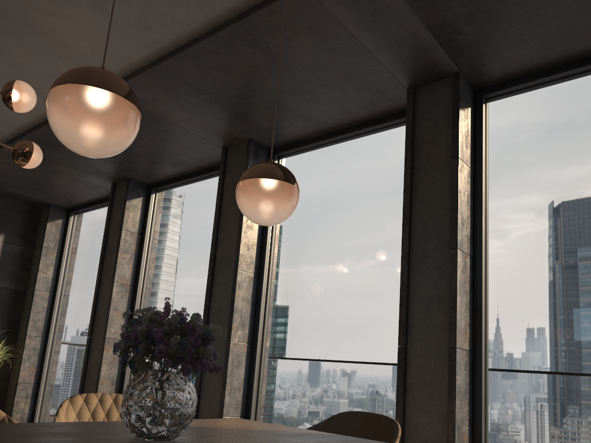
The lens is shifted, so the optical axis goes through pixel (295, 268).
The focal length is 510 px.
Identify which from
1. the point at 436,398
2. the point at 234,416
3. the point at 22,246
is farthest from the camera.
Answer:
the point at 22,246

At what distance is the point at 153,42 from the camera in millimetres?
3382

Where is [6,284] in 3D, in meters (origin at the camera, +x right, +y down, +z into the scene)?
(-3.84, 0.22, 6.77)

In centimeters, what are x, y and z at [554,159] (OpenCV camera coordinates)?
(160, -67, 314)

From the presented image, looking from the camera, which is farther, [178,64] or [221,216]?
[221,216]

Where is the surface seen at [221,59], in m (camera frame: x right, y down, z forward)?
(-0.49, -1.40, 3.42)

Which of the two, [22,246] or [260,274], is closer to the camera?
[260,274]

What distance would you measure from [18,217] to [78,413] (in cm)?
576

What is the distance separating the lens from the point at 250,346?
4.36m

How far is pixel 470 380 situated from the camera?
10.2 feet

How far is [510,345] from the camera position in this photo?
308 cm

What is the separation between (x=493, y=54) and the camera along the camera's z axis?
3.15m

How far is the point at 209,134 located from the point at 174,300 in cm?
176

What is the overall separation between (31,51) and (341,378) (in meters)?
3.22

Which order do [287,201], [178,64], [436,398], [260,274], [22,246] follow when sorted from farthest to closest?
1. [22,246]
2. [260,274]
3. [178,64]
4. [436,398]
5. [287,201]

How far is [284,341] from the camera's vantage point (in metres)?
4.21

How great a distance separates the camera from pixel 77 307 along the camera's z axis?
21.4 ft

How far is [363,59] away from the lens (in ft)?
10.8

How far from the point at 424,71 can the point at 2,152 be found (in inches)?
172

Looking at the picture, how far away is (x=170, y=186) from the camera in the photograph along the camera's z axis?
574 cm

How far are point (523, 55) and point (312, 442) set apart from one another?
2745mm

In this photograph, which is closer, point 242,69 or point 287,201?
point 287,201

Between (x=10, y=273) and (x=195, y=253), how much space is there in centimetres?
324
